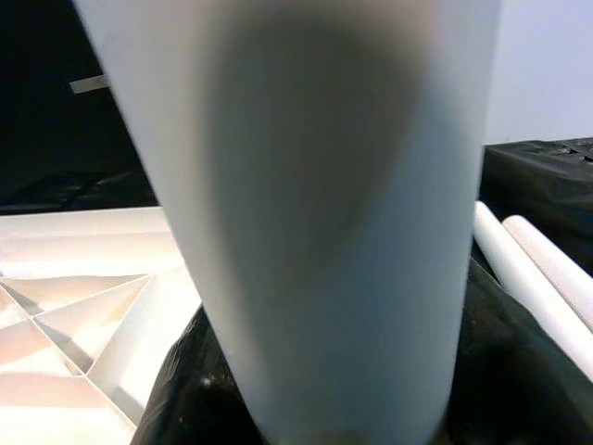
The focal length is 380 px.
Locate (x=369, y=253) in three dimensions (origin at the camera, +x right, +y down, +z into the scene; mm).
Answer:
(10, 5, 53)

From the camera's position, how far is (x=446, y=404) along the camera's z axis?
6.3 cm

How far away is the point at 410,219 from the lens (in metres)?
0.052

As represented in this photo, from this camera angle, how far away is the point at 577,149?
544 mm

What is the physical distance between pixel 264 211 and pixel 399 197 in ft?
0.060

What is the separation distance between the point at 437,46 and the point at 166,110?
0.112 ft

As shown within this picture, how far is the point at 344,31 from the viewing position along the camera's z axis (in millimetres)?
42

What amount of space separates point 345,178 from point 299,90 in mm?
12

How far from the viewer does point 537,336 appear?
2.44 inches

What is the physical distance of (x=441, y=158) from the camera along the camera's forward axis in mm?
51

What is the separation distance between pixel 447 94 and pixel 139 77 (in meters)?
0.039

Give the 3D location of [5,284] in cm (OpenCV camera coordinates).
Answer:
(-27.6, 6.2, 35.0)

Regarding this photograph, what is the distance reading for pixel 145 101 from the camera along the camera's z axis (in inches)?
1.90

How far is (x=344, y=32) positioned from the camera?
0.042m

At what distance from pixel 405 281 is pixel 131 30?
0.163ft

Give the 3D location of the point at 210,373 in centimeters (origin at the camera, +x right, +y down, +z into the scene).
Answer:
(-1.4, 2.5, 6.0)

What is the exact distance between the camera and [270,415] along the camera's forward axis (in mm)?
58

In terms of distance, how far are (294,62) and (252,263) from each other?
27 millimetres
